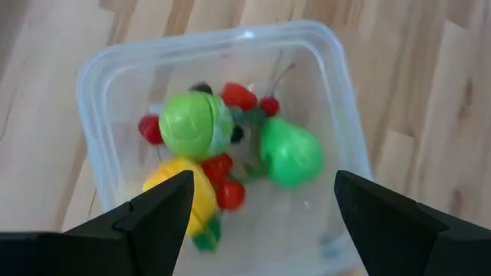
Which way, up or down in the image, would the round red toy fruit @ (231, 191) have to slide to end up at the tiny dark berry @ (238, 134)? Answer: up
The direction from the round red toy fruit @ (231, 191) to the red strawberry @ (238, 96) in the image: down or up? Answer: up
